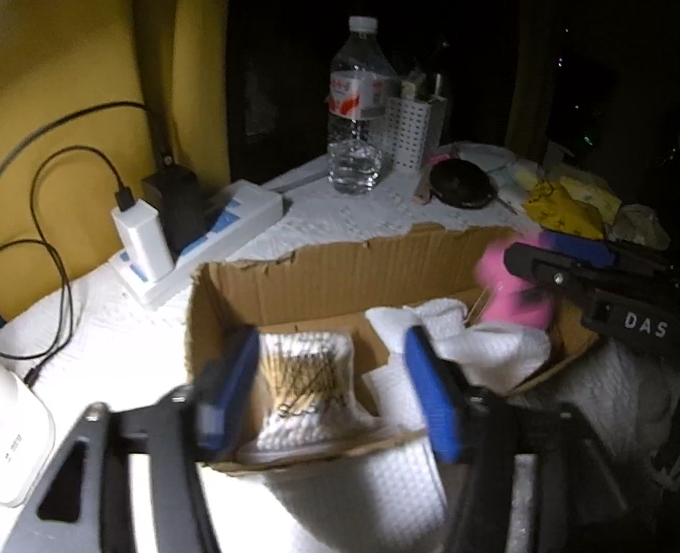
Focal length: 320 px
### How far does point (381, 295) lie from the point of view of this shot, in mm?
247 millimetres

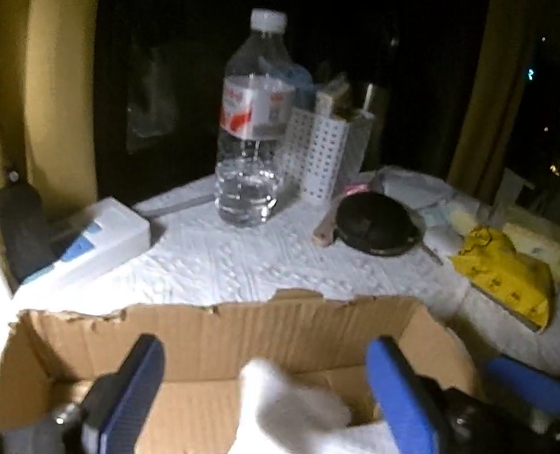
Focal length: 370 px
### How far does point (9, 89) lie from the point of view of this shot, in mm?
195 millimetres

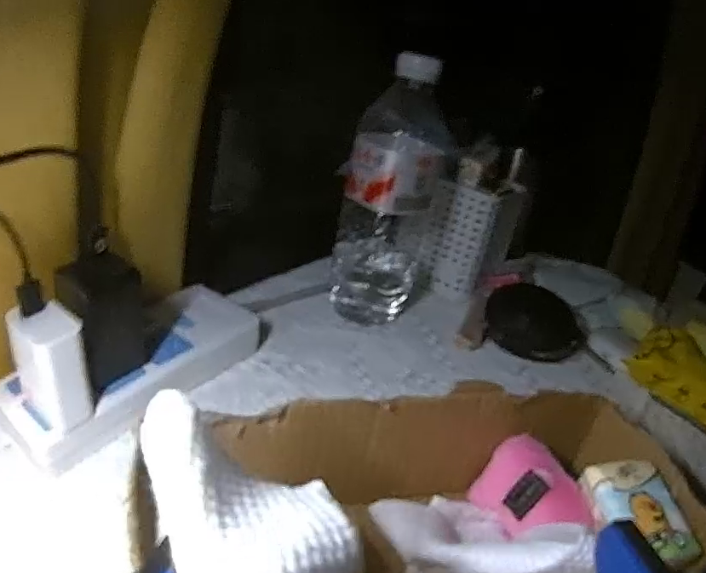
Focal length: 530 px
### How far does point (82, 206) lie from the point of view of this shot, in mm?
274 millimetres

